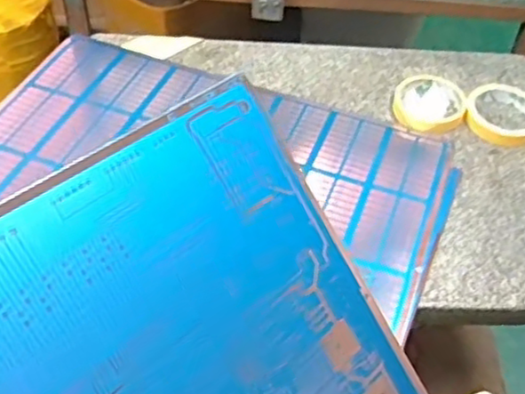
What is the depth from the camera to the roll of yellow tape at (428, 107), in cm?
86.7
